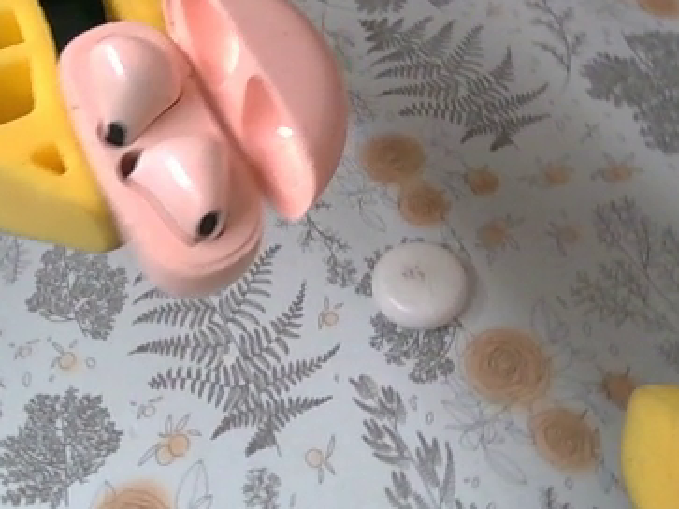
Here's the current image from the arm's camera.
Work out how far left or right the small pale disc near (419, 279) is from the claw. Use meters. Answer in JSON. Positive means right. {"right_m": 0.071}
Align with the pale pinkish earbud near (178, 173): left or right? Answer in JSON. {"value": "left"}
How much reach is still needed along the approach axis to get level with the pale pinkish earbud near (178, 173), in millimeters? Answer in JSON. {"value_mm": 27}
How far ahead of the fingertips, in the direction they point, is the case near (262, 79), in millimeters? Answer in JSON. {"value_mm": 32}
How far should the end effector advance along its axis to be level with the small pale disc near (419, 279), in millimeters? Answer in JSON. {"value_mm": 242}
